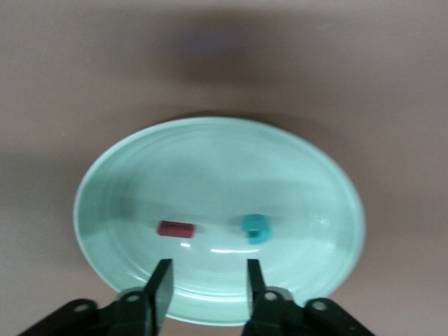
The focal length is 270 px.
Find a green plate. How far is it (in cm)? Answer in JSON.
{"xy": [208, 171], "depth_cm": 18.2}
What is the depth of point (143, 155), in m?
0.17
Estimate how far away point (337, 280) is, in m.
0.20
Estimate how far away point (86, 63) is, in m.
0.15
